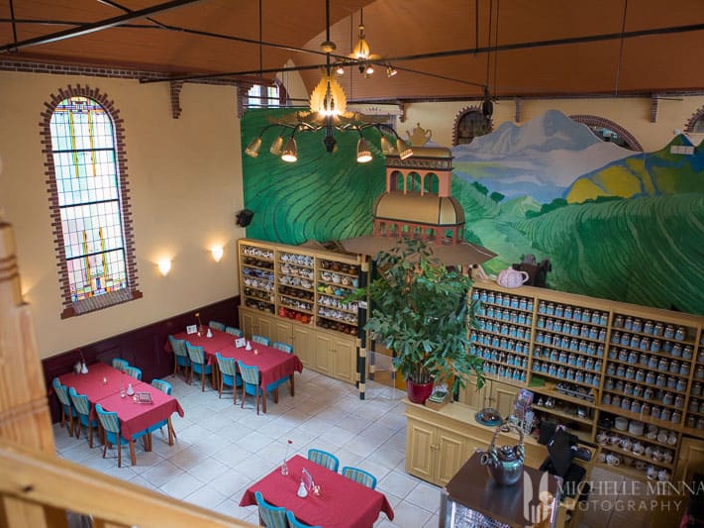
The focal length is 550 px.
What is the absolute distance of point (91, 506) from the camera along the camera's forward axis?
952mm

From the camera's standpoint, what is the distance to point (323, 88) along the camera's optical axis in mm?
5414

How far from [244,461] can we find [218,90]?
270 inches

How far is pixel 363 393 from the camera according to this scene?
31.7 ft

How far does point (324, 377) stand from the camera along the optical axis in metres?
10.5

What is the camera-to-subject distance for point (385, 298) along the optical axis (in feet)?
22.6

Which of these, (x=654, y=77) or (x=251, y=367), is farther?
(x=654, y=77)

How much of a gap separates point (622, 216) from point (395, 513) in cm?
497

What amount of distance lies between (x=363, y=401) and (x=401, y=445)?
1.47 m

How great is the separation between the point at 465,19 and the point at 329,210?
15.5ft

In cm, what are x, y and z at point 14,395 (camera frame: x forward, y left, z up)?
(106, 66, -26)

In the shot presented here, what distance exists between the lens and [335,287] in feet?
33.4

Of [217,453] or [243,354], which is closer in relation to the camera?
[217,453]

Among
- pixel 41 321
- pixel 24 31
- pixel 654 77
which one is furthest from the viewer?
pixel 654 77

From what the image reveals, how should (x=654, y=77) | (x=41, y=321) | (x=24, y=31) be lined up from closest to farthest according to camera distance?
(x=24, y=31), (x=41, y=321), (x=654, y=77)

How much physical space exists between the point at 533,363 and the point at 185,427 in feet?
18.0

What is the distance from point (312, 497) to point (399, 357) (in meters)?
1.90

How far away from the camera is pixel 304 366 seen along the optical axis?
10866 mm

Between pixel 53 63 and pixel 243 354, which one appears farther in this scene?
pixel 243 354

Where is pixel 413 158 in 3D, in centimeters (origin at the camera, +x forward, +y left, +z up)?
(778, -87, 151)

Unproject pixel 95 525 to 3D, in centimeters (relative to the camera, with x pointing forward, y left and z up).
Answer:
(104, 49, -50)

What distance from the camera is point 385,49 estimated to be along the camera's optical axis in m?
12.5

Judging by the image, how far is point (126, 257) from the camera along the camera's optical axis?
9464mm
